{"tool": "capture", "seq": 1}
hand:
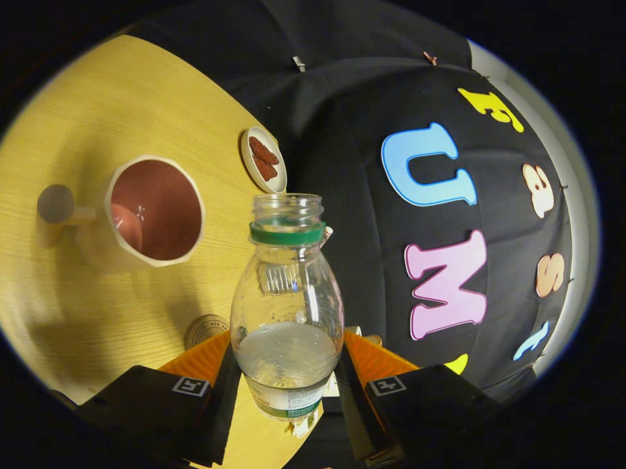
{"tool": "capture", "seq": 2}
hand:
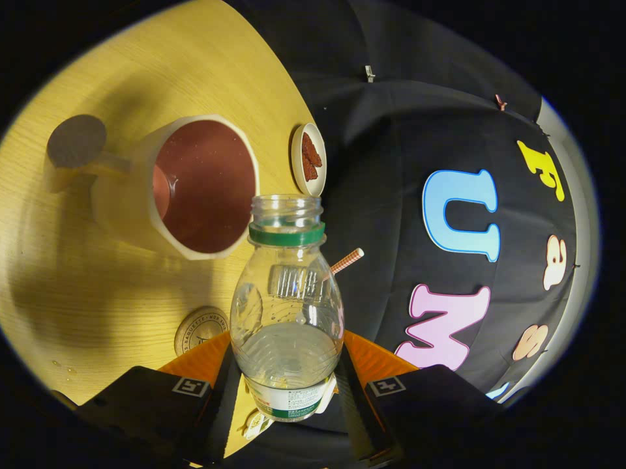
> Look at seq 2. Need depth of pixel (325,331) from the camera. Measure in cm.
9.0 cm
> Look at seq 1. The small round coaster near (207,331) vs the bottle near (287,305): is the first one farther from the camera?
Yes
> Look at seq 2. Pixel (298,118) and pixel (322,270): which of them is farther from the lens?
Pixel (298,118)
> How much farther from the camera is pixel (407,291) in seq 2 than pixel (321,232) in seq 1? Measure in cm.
44.7 cm
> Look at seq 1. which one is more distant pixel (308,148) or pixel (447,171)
Pixel (308,148)
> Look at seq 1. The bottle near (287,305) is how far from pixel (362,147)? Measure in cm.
67.7 cm
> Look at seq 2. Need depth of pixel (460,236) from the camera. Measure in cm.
52.6 cm
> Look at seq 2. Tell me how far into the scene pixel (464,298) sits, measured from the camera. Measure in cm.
48.4 cm
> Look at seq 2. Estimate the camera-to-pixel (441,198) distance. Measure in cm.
56.4 cm
